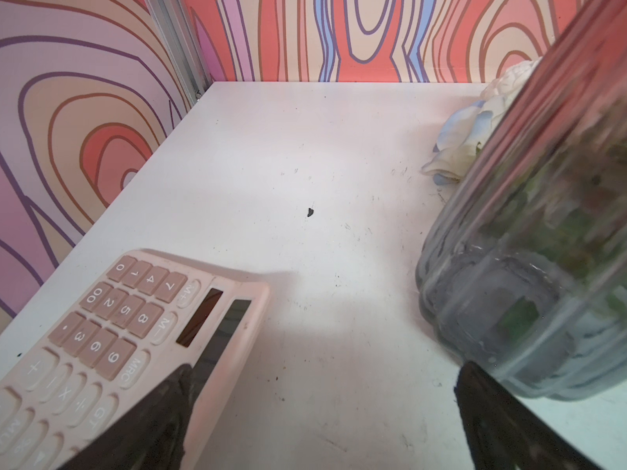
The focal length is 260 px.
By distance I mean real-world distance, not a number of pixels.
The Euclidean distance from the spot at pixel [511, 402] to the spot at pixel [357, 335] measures 4 inches.
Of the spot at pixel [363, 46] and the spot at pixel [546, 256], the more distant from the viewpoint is the spot at pixel [363, 46].
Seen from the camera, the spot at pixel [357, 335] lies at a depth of 6 inches.
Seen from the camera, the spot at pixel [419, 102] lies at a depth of 13 inches.
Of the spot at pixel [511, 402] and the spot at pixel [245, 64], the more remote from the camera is the spot at pixel [245, 64].
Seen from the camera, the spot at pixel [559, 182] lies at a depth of 3 inches.
